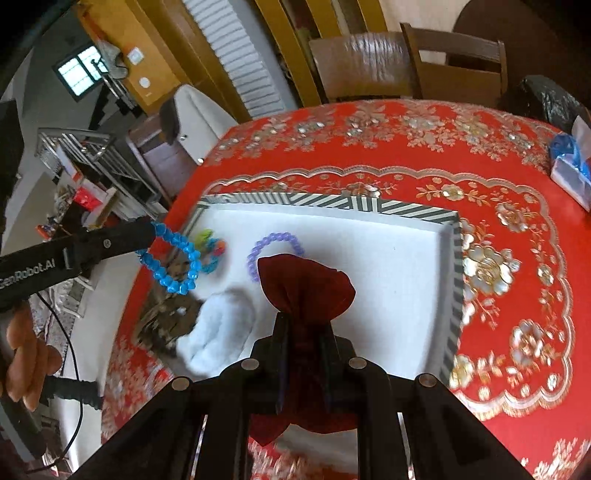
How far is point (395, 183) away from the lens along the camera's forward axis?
253 mm

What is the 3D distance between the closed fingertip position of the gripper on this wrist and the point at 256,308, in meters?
0.11

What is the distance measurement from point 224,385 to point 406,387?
63 millimetres

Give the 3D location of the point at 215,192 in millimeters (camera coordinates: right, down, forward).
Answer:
(-144, -122, 371)

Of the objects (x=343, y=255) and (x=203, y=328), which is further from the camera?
(x=343, y=255)

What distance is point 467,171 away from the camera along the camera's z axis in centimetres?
22.6

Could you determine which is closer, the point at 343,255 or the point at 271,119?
the point at 343,255

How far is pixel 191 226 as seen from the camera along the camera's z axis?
0.30 meters

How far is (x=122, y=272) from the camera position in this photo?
1.78 m

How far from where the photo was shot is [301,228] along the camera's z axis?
25.8cm

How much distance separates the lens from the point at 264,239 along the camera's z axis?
26.7 centimetres

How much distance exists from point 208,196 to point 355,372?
0.31 meters

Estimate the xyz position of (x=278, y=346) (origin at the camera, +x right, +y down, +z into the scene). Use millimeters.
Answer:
(-8, 34, 87)

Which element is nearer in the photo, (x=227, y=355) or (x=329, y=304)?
(x=329, y=304)

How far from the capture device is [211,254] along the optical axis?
11.19 inches

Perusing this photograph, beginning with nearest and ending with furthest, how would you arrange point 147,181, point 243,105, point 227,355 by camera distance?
point 227,355 < point 243,105 < point 147,181

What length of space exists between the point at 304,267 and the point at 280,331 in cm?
3.5

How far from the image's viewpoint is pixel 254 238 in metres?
0.28

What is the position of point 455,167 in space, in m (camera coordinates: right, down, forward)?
(0.213, -0.127, 0.235)

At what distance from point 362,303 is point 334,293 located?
107 millimetres

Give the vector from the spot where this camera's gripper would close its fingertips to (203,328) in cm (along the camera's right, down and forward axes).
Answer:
(-8.8, 2.5, 6.0)

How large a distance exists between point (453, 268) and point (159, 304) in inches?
12.46

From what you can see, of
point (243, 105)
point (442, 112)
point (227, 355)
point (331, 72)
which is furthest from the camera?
point (243, 105)

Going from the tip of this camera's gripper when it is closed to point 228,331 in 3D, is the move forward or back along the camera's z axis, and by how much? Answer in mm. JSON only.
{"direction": "forward", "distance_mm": 52}

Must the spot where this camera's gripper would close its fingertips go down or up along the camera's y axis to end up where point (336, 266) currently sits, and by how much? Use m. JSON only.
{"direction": "up", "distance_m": 0.032}

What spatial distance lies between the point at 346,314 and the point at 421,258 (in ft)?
0.29

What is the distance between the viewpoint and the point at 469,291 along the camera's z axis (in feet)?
0.55
